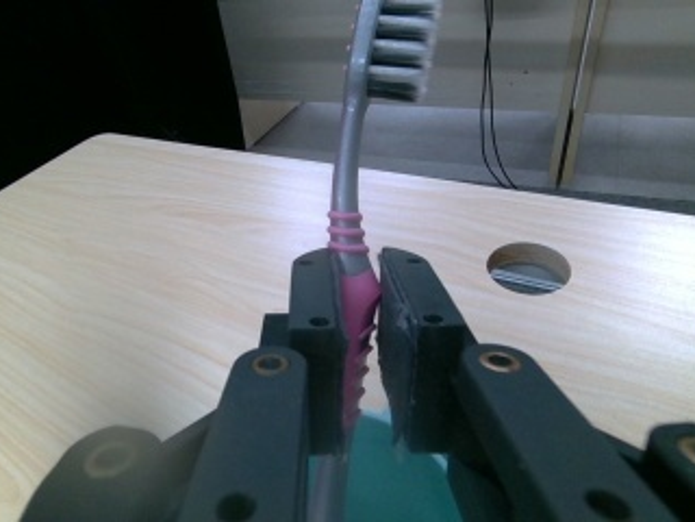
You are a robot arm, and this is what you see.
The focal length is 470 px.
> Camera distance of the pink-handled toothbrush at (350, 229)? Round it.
The depth is 10 centimeters.
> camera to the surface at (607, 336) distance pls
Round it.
It's roughly 27 centimeters from the lens.
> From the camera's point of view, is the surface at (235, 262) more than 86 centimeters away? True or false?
false
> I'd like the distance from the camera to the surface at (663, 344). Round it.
Approximately 26 centimeters.
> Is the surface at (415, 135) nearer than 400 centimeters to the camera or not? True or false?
true
